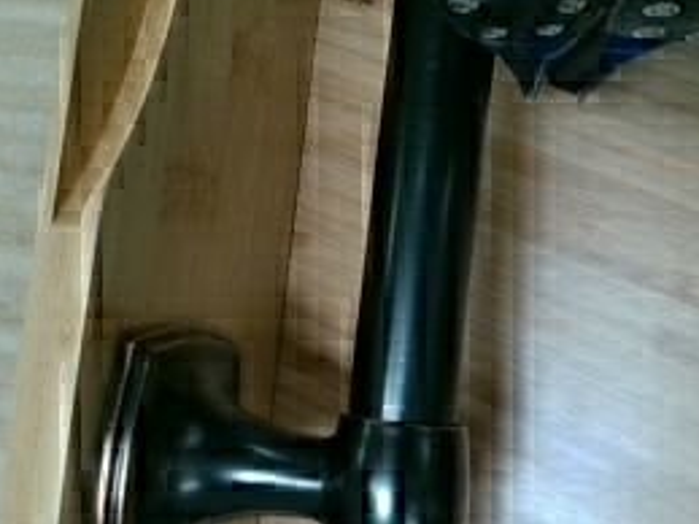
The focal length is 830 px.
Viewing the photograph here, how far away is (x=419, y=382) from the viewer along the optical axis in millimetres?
153

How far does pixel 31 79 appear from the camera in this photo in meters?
0.253

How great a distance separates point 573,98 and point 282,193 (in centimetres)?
7.8

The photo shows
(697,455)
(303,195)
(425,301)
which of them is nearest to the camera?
(425,301)

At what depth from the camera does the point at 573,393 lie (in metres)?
0.206

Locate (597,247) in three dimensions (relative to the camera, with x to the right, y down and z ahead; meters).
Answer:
(0.062, -0.004, 0.207)

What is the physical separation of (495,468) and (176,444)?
3.77 inches

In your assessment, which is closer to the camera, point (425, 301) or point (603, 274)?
point (425, 301)

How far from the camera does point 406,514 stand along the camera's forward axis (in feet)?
0.476

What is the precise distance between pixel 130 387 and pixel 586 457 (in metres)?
0.117

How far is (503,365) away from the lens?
212 millimetres

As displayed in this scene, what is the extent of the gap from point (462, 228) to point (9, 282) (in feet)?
0.500

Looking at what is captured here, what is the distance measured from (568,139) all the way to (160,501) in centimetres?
13.1

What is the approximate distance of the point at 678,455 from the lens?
199 mm

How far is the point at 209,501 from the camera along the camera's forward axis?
145 mm

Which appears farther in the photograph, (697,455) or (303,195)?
(303,195)

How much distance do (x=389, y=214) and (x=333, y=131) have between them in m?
0.072

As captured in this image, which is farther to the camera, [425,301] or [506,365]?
[506,365]

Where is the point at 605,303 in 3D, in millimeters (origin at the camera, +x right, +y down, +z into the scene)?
(64, 10, 205)

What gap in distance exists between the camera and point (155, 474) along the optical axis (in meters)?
0.143

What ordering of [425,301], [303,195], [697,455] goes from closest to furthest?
[425,301] < [697,455] < [303,195]

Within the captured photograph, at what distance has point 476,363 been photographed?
214 mm

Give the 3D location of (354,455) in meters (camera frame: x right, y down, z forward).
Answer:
(0.001, 0.034, 0.149)
